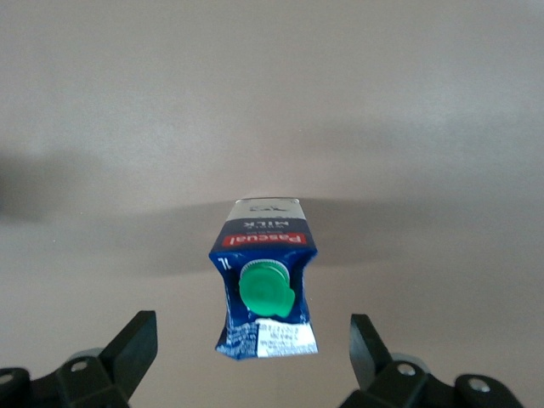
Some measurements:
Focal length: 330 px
direct distance the surface at 272,74–the surface at 100,79:
190 mm.
depth reading for the surface at 272,74:
364 mm.
the surface at 498,53 or the surface at 223,337 nearer camera:
The surface at 223,337.
depth reading for the surface at 397,235:
403 mm.
the surface at 432,104 observed depth:
374 mm.
closer one (the surface at 100,79, the surface at 207,389):
The surface at 100,79.
Distance (the surface at 432,104, the surface at 498,53):
89 mm.
